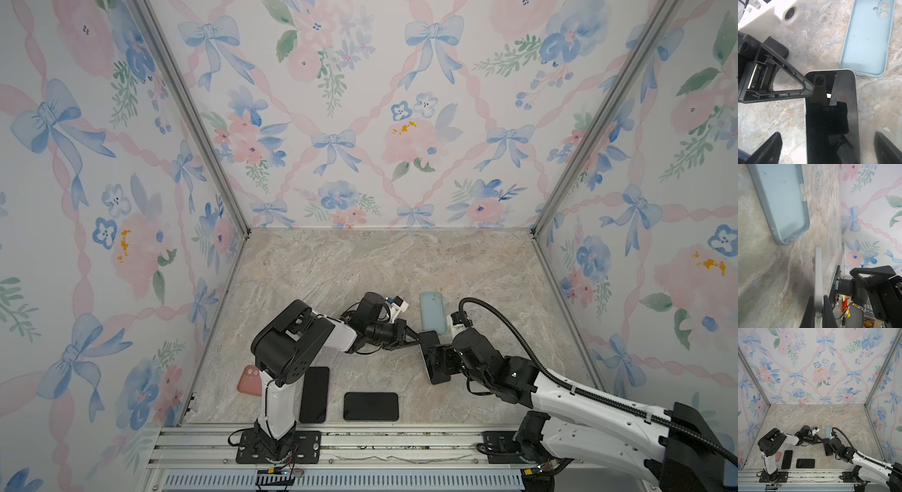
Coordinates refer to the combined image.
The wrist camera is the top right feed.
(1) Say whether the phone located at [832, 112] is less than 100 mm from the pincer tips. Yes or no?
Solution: Yes
